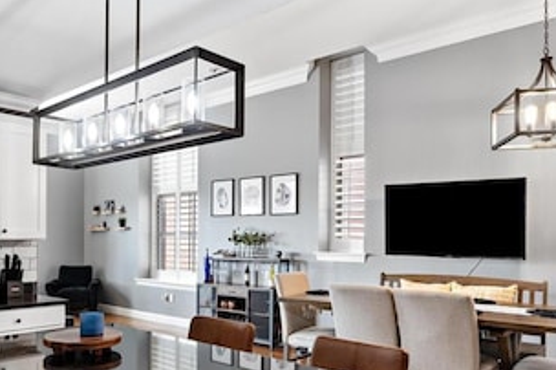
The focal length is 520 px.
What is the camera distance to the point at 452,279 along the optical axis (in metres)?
4.95

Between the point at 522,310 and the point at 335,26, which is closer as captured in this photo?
the point at 522,310

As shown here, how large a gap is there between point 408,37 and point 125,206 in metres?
4.97

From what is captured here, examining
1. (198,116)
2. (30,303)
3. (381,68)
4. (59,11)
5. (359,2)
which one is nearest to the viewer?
(198,116)

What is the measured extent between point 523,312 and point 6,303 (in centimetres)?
360

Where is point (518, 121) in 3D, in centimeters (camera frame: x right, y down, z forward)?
(150, -38, 357)

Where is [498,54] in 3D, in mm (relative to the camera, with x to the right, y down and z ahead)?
(1913, -1125, 5041)

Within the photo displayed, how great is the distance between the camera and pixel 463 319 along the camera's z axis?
3.09m

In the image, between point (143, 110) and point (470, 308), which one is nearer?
point (143, 110)

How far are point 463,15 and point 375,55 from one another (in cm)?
103

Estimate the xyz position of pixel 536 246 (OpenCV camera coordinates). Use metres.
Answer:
(2.18, 0.56, 4.73)

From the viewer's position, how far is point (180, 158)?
25.4 ft

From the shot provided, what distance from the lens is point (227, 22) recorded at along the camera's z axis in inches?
135

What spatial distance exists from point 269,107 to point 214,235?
1.86 m

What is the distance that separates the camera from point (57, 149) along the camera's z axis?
93.2 inches

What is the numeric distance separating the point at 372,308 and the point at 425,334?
1.14 ft

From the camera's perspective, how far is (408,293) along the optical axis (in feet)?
10.5

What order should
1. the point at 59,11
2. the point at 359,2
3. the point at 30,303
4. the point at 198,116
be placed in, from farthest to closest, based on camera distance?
the point at 359,2
the point at 30,303
the point at 59,11
the point at 198,116

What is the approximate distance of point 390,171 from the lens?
5.57 metres

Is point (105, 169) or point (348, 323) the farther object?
point (105, 169)

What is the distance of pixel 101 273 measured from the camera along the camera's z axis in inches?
337

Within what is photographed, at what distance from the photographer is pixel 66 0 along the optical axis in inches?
116

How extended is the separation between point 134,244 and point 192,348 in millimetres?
6198
